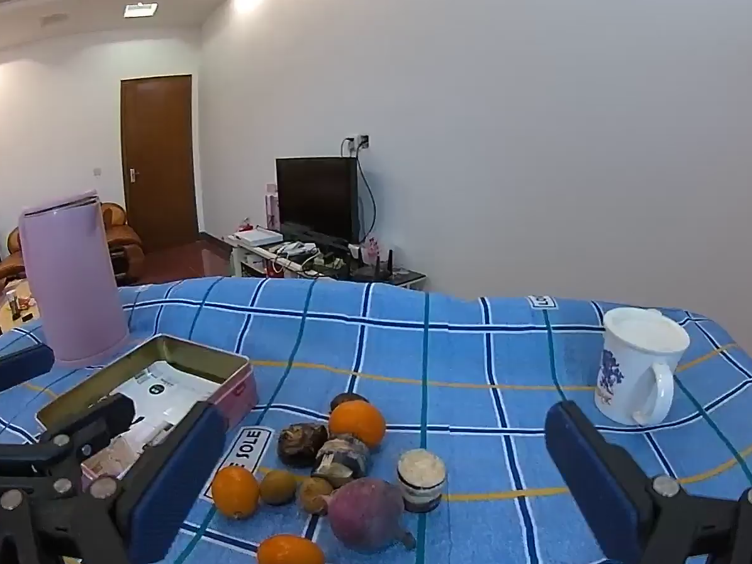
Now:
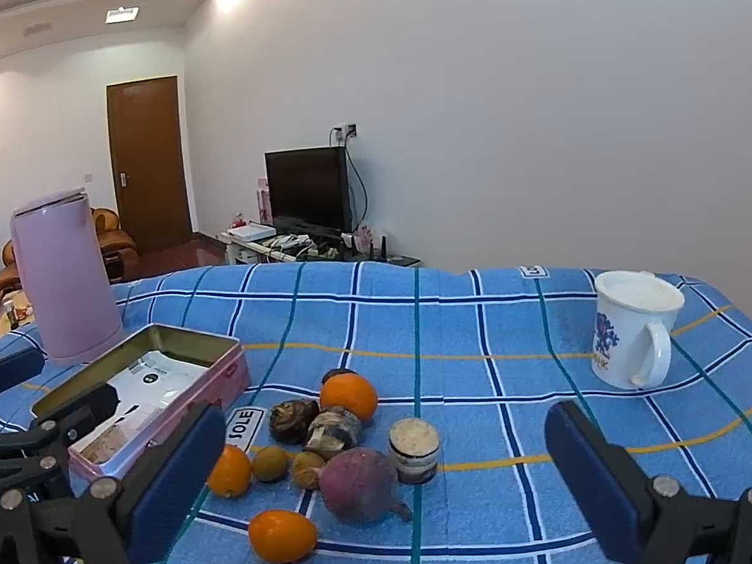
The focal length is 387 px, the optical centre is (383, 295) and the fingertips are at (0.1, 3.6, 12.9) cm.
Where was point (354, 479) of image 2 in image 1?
[364, 510]
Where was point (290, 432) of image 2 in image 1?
[299, 456]
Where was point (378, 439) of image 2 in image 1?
[385, 466]
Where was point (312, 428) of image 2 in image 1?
[321, 454]
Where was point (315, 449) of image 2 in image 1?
[324, 475]
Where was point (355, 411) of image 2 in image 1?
[363, 439]
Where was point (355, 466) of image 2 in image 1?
[365, 497]
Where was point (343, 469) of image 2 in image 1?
[353, 500]
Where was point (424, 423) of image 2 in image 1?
[431, 455]
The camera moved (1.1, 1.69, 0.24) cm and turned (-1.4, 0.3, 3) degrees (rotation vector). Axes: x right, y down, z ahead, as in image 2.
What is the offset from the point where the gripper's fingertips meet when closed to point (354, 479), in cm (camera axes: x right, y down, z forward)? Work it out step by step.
In image 1: (364, 510)
Lens distortion: too large to triangulate
Depth ≈ 20.9 cm
Right of the camera ≈ -1.7 cm
Down from the camera ≈ 10.9 cm
Offset = (right, down, depth) − fingertips = (-1.7, 10.9, 20.9) − (0.1, 3.6, 12.9) = (-1.8, 7.3, 8.0) cm
Between the fingers? no
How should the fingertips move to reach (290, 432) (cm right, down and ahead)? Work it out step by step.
In image 1: (299, 456)
Lens distortion: too large to triangulate
Depth ≈ 28.5 cm
Right of the camera ≈ -7.3 cm
Down from the camera ≈ 10.8 cm
Offset = (right, down, depth) − fingertips = (-7.3, 10.8, 28.5) − (0.1, 3.6, 12.9) = (-7.4, 7.2, 15.6) cm
Between the fingers? no
